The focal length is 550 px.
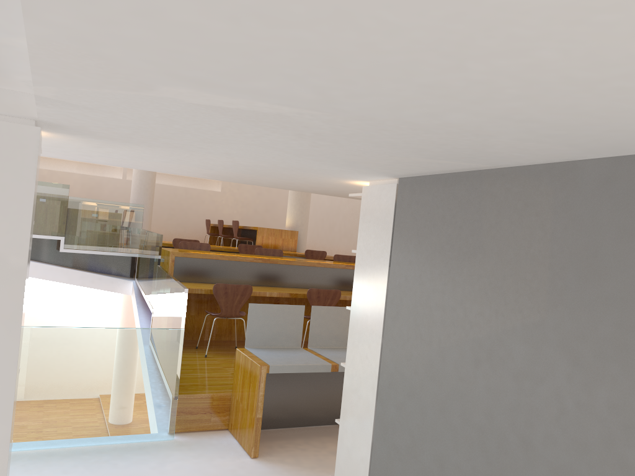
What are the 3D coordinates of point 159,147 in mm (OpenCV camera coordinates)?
(-730, -420, 2544)

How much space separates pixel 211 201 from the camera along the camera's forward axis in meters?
12.8

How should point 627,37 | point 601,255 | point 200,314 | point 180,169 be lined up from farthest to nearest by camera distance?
point 200,314 → point 180,169 → point 601,255 → point 627,37

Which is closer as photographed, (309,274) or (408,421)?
(408,421)

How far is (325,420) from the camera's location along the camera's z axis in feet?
14.3

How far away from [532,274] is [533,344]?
25 centimetres

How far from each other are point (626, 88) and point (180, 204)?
12.0m

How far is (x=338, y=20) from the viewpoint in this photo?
877 millimetres

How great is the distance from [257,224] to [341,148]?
11.3 metres

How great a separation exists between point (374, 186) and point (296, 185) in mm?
899

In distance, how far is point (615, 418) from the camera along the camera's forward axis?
166 centimetres

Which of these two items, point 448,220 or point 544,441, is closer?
point 544,441

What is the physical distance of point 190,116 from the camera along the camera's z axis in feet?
5.79

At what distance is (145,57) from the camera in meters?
1.18

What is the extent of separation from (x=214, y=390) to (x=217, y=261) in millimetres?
2082

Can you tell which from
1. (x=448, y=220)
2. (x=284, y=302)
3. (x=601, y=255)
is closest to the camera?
(x=601, y=255)

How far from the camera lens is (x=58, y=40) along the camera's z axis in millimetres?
1118

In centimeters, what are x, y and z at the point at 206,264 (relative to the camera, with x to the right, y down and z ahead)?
(-119, 28, 589)

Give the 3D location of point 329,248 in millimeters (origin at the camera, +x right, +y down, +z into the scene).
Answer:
(275, 247, 12511)

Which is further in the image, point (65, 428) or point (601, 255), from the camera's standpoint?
point (65, 428)

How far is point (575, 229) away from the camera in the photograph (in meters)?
1.84

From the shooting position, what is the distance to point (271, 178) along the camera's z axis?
3461 millimetres

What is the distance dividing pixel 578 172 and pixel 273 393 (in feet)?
9.73
